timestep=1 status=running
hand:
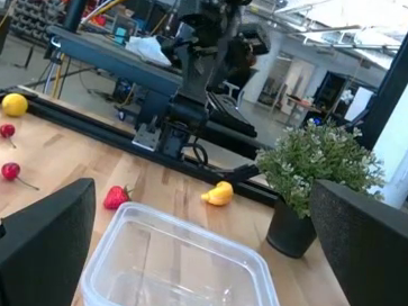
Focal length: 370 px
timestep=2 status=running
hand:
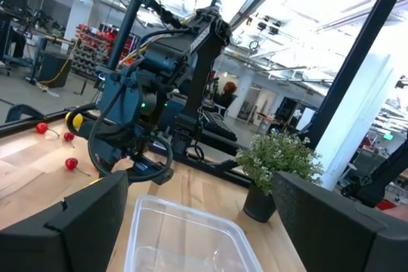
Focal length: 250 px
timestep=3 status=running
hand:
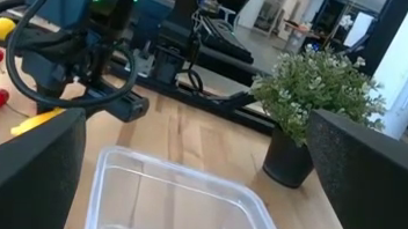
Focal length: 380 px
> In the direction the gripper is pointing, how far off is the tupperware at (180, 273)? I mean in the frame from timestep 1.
About 23.1 centimeters
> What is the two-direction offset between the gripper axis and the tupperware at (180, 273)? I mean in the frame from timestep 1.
Left by 0.1 centimeters / down by 23.4 centimeters
